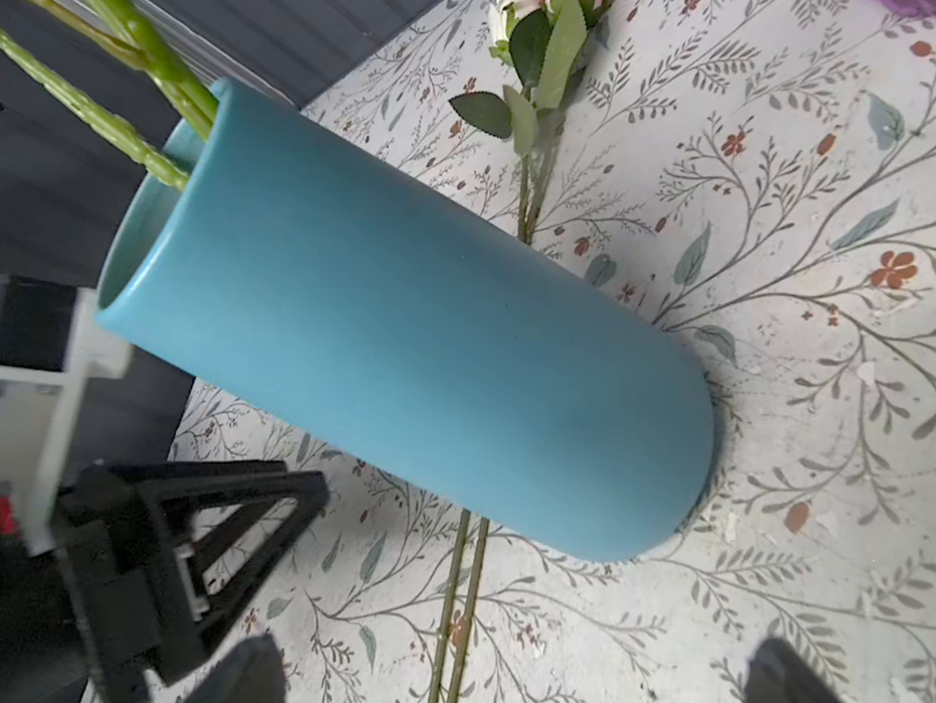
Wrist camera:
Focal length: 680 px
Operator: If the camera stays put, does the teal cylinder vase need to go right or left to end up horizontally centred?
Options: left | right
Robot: right
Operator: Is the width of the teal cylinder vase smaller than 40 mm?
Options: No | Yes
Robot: No
